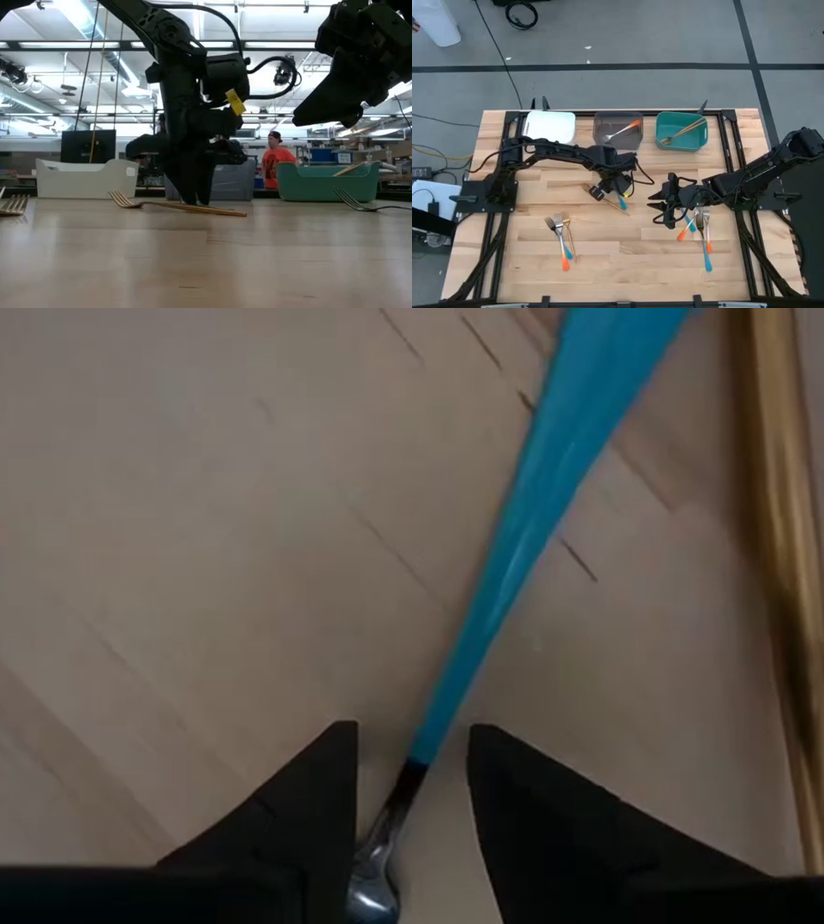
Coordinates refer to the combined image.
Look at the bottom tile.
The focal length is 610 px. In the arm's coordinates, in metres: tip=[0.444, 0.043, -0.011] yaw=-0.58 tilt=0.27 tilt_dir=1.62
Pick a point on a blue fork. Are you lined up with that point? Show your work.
Blue fork: at (554, 514)
Where the gripper would land: (426, 754)
Gap right in the picture ≈ 0.020 m
Gap up in the picture ≈ 0.042 m
Picture right, in the arm's axes = (cos(yaw), sin(yaw)) = (cos(-0.58), sin(-0.58)) = (0.836, -0.548)
Picture up, in the arm's axes = (-sin(yaw), cos(yaw)) = (0.548, 0.836)
Move = gap right × picture right + gap up × picture up = 0.020 × (0.836, -0.548) + 0.042 × (0.548, 0.836) = (0.040, 0.024) m
New position = tip + move = (0.444, 0.043) + (0.040, 0.024) = (0.484, 0.067) m
Distance to move = √(0.040² + 0.024²) = 0.047 m
Lined up (within 0.02 m)? 0.047 ≥ 0.02, so no
